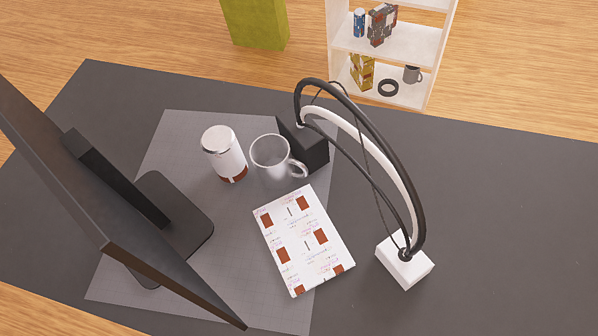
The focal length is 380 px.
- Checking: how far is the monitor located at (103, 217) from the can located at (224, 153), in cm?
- About 41.4 cm
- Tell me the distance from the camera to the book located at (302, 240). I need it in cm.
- About 70.1 cm
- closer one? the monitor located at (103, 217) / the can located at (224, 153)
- The monitor
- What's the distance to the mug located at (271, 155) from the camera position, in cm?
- About 79.6 cm
